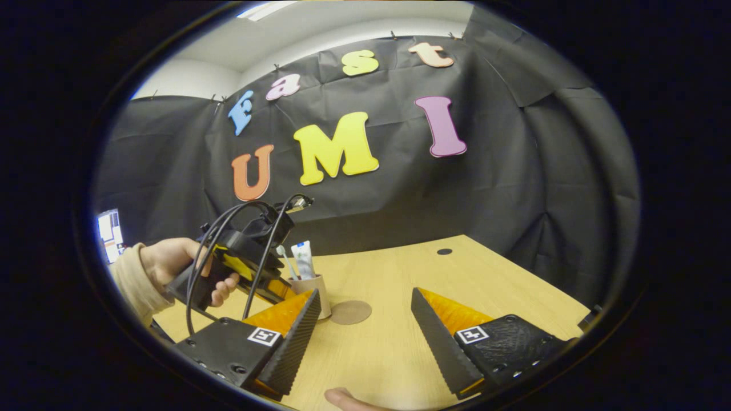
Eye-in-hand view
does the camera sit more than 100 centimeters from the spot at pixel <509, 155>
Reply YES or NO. NO.
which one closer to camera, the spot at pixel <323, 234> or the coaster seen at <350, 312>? The coaster seen at <350, 312>, it seems.
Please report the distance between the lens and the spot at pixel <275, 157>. The camera is 79.9 centimeters from the spot at pixel <275, 157>.
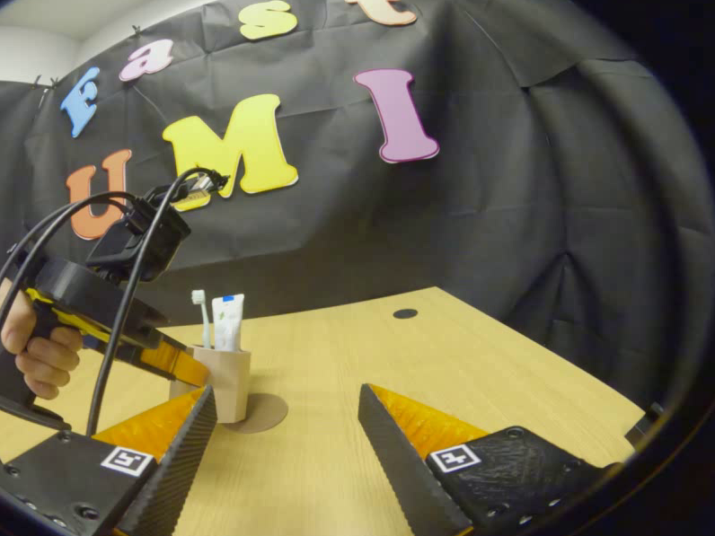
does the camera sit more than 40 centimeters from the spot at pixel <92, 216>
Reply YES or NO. YES.
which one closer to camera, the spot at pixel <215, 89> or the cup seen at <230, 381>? The cup seen at <230, 381>, it seems.
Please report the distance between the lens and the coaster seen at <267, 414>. The camera is 31.6 centimeters from the coaster seen at <267, 414>.
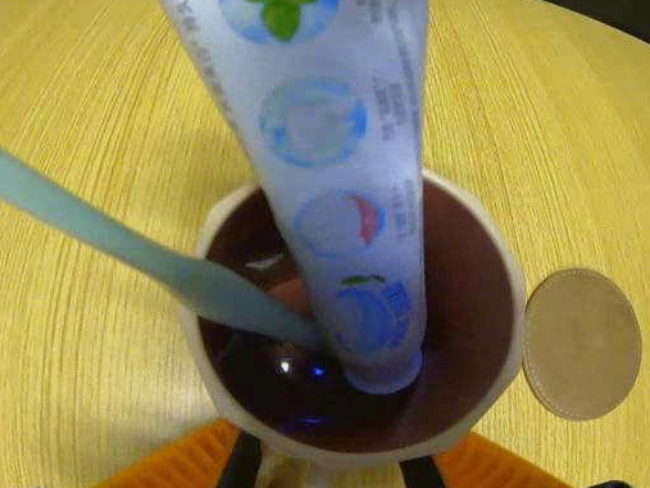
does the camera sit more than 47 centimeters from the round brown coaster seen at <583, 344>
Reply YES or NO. NO.
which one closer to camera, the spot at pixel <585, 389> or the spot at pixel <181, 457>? The spot at pixel <181, 457>, it seems.
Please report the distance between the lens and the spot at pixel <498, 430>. The camera is 18.7 centimeters from the spot at pixel <498, 430>.
